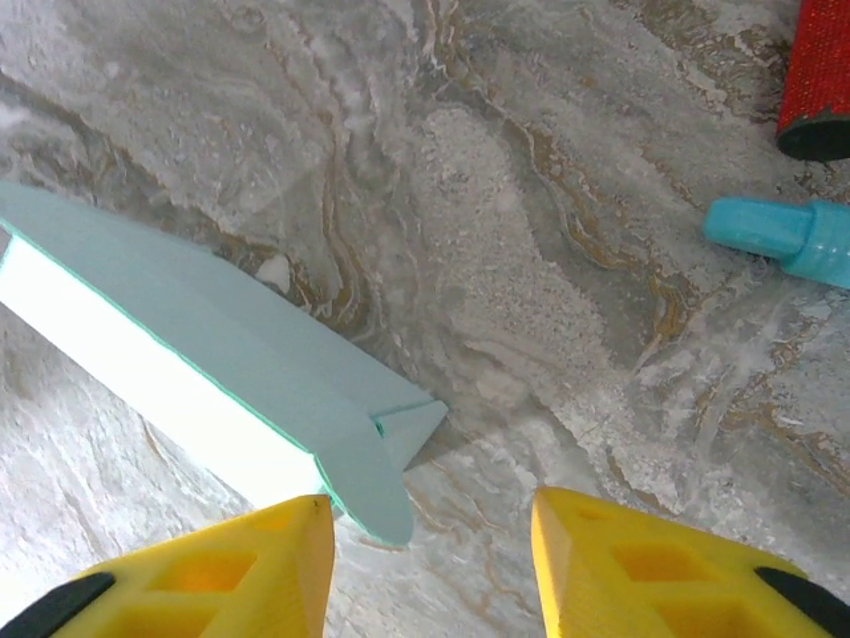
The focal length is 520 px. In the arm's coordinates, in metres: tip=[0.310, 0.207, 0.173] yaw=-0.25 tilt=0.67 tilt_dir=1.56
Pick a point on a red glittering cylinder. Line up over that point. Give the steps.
Red glittering cylinder: at (813, 132)
Where the gripper would land: (493, 462)
Error right in the picture: about 0.142 m
Error up in the picture: about 0.134 m
Picture right, in the arm's axes = (cos(yaw), sin(yaw)) = (cos(-0.25), sin(-0.25)) = (0.969, -0.247)
Picture up, in the arm's axes = (-sin(yaw), cos(yaw)) = (0.247, 0.969)
Move = error right * picture right + error up * picture up = 0.142 * (0.969, -0.247) + 0.134 * (0.247, 0.969) = (0.171, 0.095) m
New position = tip + move = (0.310, 0.207) + (0.171, 0.095) = (0.481, 0.302) m
Distance to move = sqrt(0.171^2 + 0.095^2) = 0.196 m
Lined up to begin with (within 0.02 m)? 0.196 >= 0.02, so no
